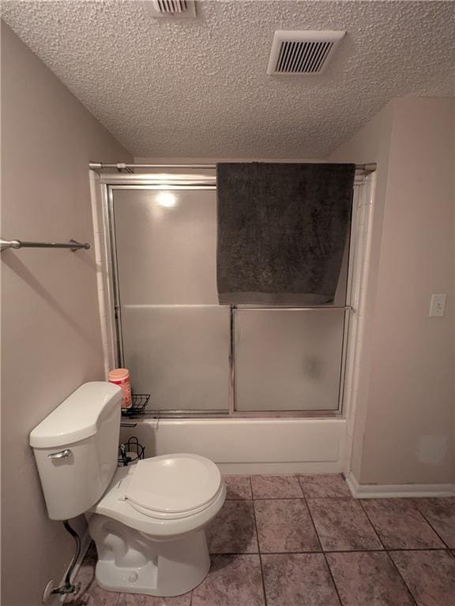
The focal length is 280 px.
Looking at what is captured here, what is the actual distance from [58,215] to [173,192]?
60 cm

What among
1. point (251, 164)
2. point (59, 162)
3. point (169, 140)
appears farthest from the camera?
point (169, 140)

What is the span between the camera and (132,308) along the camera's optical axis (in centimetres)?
164

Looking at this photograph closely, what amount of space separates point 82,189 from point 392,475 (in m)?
2.26

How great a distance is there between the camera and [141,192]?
5.01 ft

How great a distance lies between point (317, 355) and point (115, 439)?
1193mm

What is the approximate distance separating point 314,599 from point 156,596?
64 centimetres

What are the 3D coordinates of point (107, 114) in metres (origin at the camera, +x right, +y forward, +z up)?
(-0.61, 1.41, 0.95)

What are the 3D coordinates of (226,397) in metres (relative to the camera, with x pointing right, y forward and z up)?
(-0.01, 1.74, -0.59)

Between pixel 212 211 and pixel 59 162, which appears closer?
pixel 59 162

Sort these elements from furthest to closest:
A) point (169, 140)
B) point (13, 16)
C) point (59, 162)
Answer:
1. point (169, 140)
2. point (59, 162)
3. point (13, 16)

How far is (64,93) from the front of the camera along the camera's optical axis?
45.9 inches

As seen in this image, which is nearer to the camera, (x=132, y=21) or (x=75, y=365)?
(x=132, y=21)

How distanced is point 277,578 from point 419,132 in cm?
207

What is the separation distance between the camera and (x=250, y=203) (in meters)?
1.41

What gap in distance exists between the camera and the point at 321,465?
1759 millimetres

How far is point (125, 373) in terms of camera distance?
157 centimetres

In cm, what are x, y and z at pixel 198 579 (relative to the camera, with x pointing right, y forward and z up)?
(-12, 117, -116)

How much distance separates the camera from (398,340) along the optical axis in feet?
4.74

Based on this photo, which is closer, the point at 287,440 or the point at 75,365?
the point at 75,365

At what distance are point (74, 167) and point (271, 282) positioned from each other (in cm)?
108

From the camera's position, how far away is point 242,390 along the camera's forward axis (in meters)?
1.74

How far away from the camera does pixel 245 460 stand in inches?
68.3
